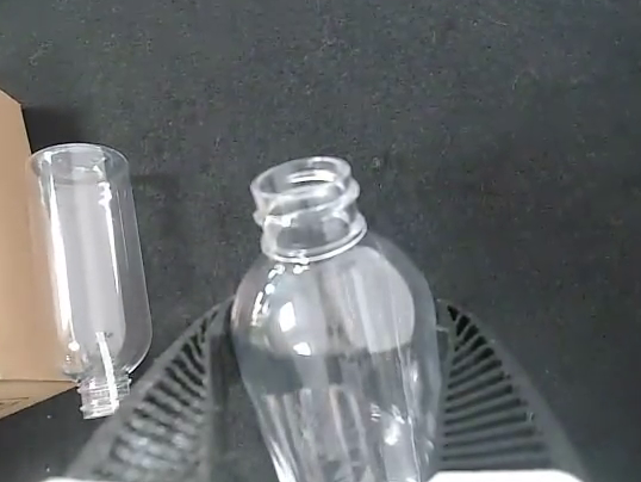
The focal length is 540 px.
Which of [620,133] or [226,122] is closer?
[620,133]

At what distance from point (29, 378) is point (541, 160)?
22.1 centimetres

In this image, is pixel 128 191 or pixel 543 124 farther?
pixel 128 191

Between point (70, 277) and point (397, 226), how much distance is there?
5.29 inches

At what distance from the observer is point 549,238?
8.43 inches

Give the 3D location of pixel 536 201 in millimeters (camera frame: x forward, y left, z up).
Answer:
(219, -88, 16)

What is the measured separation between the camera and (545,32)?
23.6cm

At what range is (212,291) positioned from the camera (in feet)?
0.79

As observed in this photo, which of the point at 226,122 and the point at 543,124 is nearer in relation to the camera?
the point at 543,124

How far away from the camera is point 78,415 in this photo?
23.8cm

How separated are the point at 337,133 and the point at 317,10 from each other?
2.58 inches

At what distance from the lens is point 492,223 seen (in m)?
0.22

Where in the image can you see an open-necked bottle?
(333, 377)

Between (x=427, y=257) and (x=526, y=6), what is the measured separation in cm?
12.2

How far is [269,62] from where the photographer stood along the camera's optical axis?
26.2cm

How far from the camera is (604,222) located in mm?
211

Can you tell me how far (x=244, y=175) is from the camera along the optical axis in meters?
0.25

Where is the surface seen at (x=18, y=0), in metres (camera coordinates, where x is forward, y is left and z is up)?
(0.307, 0.167, 0.133)
